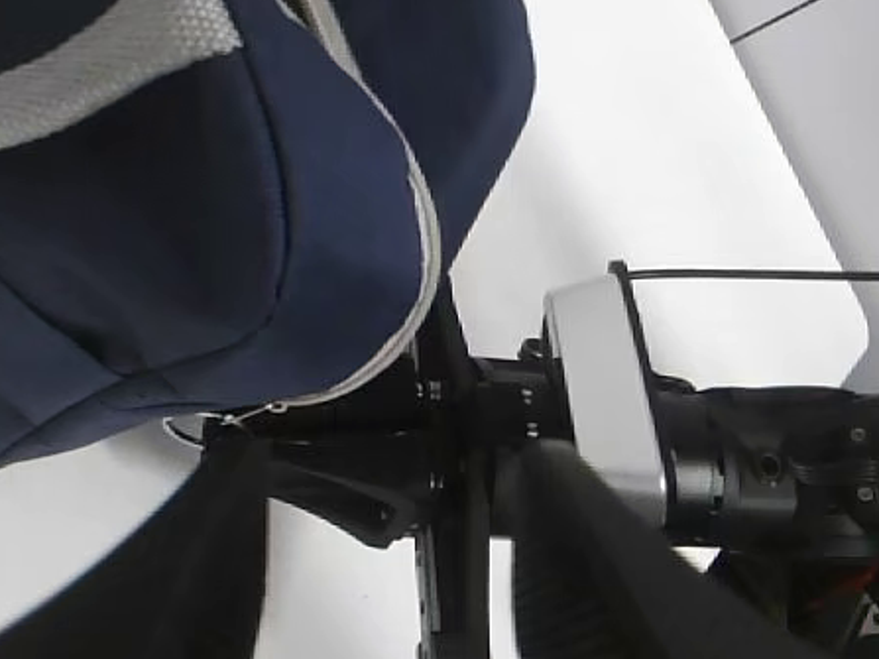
The arm brings its fingertips to the bag located at (x=136, y=128) by translating the gripper 0.053 metres to the left, 0.031 metres up and 0.095 metres forward.
From the hand's current position, the zipper located at (x=325, y=18) is to the left.
To be level with the zipper located at (x=325, y=18), the gripper must still advance 0.170 metres.
The up/down offset of the zipper located at (x=325, y=18) from the tool axis, in the tool frame, is 0.045 metres up.
